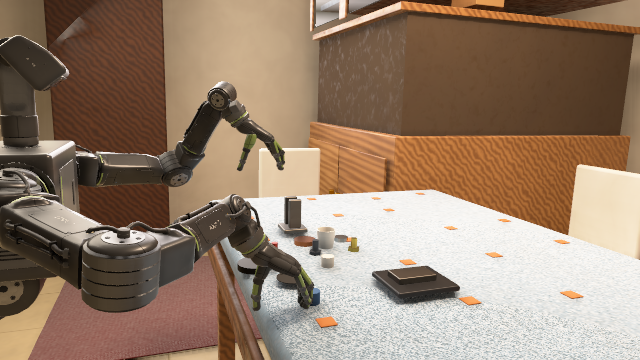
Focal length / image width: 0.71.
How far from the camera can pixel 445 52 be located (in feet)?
7.806

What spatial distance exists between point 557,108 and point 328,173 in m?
1.481

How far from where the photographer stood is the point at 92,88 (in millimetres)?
2980

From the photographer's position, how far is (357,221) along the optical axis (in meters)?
1.672

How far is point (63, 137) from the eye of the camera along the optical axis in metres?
2.972

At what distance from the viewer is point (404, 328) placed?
0.893 m

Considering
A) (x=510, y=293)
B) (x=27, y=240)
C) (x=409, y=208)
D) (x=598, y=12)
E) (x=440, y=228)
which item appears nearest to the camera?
(x=27, y=240)

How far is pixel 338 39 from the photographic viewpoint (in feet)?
10.271

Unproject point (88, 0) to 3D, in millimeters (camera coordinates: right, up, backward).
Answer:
(-1465, 1136, -2887)

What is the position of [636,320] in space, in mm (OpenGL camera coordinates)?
(661, -293, -952)

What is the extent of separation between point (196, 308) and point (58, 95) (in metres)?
1.636

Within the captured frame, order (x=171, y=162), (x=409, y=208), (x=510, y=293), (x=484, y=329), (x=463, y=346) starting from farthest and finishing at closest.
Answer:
(x=409, y=208)
(x=171, y=162)
(x=510, y=293)
(x=484, y=329)
(x=463, y=346)

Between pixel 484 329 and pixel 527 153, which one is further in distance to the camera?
pixel 527 153

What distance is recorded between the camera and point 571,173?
2767 millimetres

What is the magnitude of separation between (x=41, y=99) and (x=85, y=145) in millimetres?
540

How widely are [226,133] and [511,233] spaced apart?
8.456 ft

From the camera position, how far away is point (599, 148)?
2809 mm

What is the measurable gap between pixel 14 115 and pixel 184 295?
204.1 centimetres

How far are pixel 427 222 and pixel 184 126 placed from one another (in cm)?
242.1

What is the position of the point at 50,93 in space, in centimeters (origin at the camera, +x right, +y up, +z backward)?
(-189.0, 60.7, -319.9)

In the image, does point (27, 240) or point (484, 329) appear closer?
point (27, 240)

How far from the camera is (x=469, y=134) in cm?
251.8

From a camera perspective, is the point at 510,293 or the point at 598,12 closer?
the point at 510,293
